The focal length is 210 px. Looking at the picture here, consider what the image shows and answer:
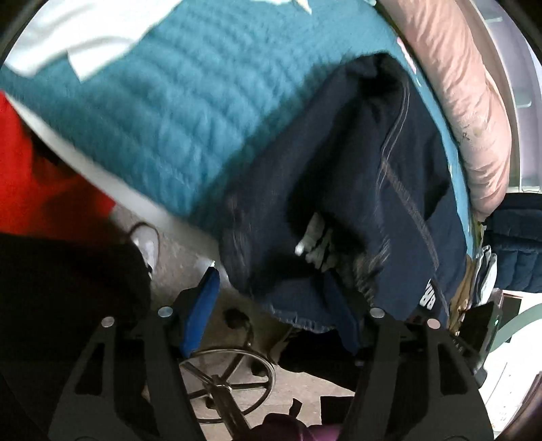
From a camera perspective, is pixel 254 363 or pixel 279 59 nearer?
pixel 279 59

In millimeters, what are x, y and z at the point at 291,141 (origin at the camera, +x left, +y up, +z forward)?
(-11, 42, 108)

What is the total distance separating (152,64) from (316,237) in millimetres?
139

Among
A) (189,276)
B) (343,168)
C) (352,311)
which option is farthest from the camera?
(189,276)

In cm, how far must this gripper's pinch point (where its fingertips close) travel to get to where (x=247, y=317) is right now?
57.7

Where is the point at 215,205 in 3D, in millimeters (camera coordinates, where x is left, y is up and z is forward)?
(31, 7, 114)

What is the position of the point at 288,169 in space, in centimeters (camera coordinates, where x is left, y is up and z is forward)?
(-1.0, 2.5, 10.7)

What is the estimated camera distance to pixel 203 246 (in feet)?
0.391

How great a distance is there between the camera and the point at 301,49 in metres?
0.127

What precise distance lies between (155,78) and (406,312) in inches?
10.96

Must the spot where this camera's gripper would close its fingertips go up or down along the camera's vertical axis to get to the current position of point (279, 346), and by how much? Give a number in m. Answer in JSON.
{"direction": "down", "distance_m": 0.426}

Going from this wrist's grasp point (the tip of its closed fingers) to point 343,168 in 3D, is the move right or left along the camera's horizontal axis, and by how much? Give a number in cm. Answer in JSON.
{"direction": "right", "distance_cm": 3.9}

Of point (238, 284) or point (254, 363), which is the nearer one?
point (238, 284)

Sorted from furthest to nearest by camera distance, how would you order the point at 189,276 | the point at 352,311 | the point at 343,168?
the point at 189,276 > the point at 343,168 > the point at 352,311

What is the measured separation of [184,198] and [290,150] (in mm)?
63

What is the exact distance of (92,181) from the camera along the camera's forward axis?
8.7 centimetres

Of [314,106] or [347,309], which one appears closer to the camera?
[347,309]

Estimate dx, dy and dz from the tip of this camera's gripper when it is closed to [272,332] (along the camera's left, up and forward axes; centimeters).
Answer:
(-0.7, -38.3, 55.6)

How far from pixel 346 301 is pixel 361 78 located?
0.550 ft

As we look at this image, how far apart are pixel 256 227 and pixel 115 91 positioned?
110 millimetres

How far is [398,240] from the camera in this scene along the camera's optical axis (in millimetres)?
143

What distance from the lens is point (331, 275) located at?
0.103m

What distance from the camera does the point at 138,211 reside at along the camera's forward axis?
0.101 m

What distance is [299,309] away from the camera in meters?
0.116

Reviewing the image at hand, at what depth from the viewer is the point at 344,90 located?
127 mm

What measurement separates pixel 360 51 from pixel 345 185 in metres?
0.203

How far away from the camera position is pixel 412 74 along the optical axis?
282 mm
